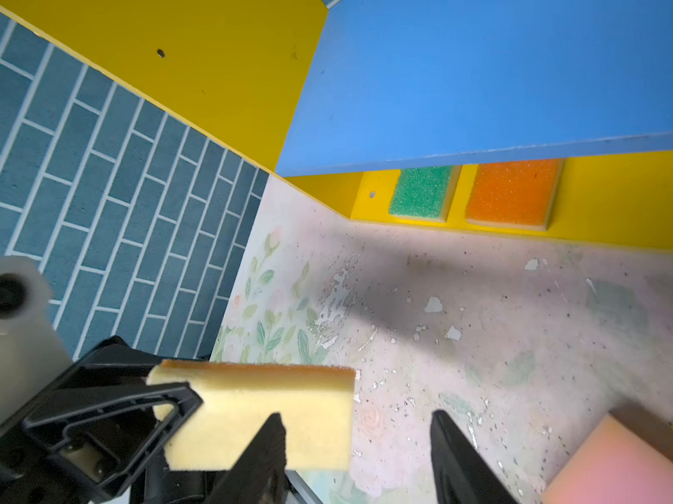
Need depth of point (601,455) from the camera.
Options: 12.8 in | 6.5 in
6.5 in
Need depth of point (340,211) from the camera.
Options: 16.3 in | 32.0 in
16.3 in
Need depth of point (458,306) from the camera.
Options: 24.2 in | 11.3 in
11.3 in
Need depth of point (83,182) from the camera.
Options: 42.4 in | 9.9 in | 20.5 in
20.5 in
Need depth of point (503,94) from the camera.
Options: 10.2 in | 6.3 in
6.3 in
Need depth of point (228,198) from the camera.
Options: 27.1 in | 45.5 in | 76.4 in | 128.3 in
27.1 in
